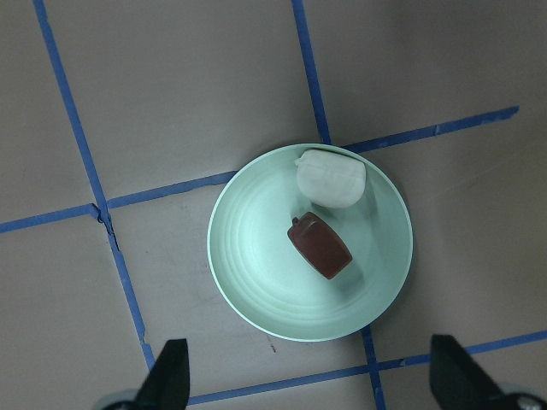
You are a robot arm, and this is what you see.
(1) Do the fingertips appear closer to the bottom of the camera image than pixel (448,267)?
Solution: Yes.
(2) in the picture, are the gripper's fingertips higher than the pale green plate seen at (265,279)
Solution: No.
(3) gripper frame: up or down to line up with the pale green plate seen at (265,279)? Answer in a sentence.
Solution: Move down.
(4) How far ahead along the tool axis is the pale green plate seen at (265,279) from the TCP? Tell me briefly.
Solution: Roughly 25.1 cm ahead of the tips.
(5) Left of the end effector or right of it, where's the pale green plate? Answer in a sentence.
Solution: For the pale green plate, it's left.
